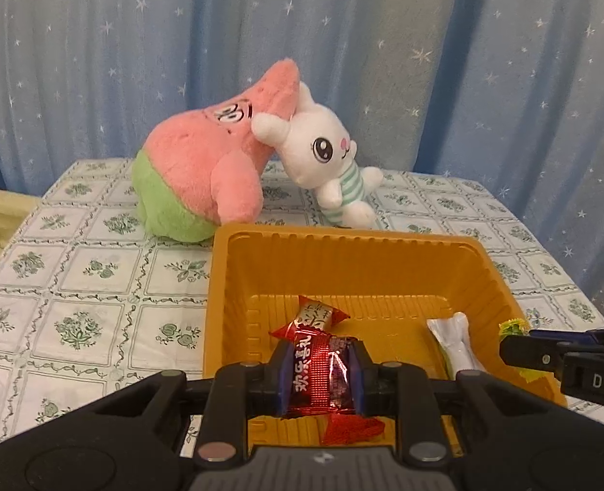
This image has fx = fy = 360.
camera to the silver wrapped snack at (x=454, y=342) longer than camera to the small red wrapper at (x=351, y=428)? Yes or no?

Yes.

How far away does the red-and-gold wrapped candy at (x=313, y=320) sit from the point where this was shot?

Roughly 11.7 in.

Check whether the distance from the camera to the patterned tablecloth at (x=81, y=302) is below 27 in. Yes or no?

Yes.

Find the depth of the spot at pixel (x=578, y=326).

Roughly 14.4 in.

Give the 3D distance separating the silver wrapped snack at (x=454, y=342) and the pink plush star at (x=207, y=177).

Roughly 11.2 in.

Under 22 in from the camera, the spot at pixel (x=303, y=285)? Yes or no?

Yes.

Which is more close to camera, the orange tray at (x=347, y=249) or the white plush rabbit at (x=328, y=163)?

The orange tray.

